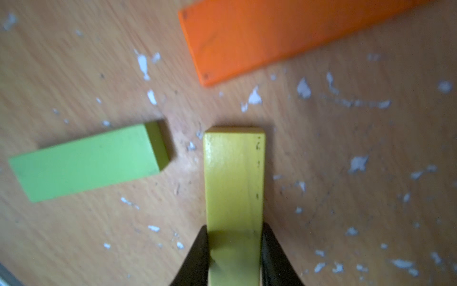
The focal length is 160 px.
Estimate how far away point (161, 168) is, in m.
0.082
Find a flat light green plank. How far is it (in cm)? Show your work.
Position in the image: (86, 161)
Opposite edges: (84, 138), (96, 188)
Apparent span = sqrt((96 - 84)^2 + (188 - 138)^2) = 51 px
True span ≈ 2.5 cm
Distance = focal length * true span / apparent span = 160 * 2.5 / 51 = 7.8 cm
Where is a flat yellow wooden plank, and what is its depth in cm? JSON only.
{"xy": [233, 173], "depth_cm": 7.7}
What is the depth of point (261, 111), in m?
0.085
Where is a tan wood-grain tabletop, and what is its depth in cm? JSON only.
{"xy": [370, 197], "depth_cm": 9.3}
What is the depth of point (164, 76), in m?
0.083
